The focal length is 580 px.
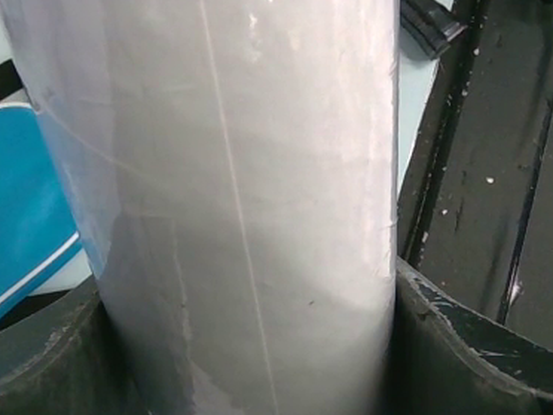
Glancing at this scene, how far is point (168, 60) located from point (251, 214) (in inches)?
1.01

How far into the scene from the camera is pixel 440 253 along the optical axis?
365 millimetres

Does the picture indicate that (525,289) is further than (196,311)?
Yes

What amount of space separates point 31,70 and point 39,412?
0.160 ft

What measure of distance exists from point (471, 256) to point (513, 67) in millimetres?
135

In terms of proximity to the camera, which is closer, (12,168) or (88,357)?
(88,357)

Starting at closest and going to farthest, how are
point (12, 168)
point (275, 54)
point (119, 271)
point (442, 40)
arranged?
1. point (275, 54)
2. point (119, 271)
3. point (12, 168)
4. point (442, 40)

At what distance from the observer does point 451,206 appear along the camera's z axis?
37.2cm

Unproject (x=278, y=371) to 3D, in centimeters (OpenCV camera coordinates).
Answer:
(0.0, 2.9, 10.2)

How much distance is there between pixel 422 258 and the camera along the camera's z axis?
14.33 inches

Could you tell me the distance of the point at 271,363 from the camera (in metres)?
0.101

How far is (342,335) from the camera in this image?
0.104 meters

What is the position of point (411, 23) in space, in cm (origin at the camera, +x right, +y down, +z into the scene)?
(9.0, -12.3, 38.5)

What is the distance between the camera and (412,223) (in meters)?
0.372

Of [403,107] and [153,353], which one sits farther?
[403,107]

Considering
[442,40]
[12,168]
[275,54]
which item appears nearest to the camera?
[275,54]

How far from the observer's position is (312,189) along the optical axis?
0.290ft

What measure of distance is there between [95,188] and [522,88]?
0.368 metres

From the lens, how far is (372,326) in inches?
4.30

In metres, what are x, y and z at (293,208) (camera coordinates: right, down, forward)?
(0.003, 0.000, 0.088)

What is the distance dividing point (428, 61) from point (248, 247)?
0.341 m

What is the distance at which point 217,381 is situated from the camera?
0.103 metres
